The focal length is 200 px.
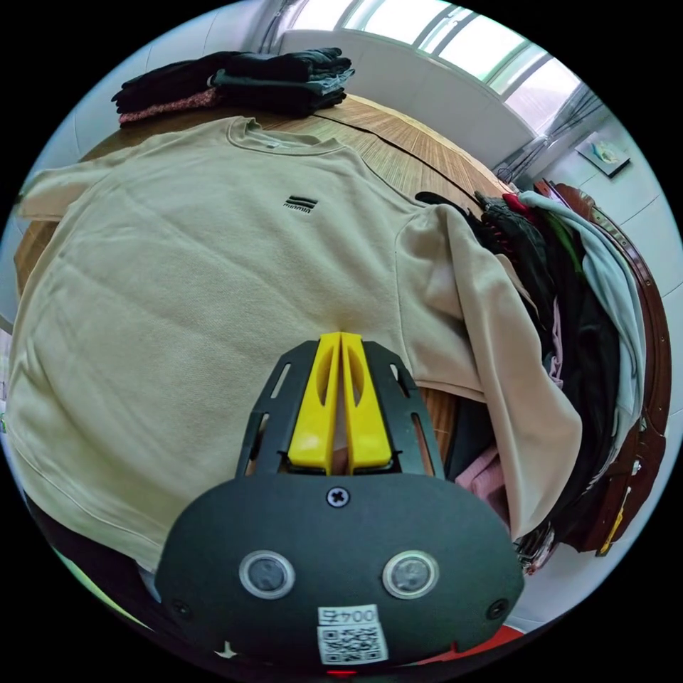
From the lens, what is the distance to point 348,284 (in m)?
0.170

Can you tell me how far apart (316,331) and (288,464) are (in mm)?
103

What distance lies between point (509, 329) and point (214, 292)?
265 millimetres

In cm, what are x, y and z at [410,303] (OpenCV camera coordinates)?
(6.7, -4.3, 18.7)

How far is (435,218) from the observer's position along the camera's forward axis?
20.5cm

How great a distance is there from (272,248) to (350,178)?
7.12 inches

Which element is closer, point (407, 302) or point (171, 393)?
point (171, 393)

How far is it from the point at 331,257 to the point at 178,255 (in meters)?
0.144

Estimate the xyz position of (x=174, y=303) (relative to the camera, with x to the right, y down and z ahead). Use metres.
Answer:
(-0.135, -0.034, 0.122)

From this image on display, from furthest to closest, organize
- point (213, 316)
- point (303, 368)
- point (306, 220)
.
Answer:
point (306, 220), point (213, 316), point (303, 368)

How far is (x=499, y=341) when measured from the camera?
0.158 meters

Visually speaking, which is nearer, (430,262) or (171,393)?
(171,393)

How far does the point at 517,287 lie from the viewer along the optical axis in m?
0.273

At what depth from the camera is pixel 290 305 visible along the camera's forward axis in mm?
149

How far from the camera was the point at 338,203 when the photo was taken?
0.200m

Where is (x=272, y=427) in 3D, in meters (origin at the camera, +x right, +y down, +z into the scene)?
(-0.026, 0.030, 0.068)

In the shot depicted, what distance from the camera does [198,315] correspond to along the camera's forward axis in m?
0.126

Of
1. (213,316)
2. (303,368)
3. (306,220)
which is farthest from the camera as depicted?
(306,220)

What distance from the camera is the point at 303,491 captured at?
4.6 centimetres

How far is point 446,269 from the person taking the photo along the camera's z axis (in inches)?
7.64

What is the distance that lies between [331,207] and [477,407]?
278mm

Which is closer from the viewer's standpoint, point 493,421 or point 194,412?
point 194,412

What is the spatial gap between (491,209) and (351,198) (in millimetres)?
344
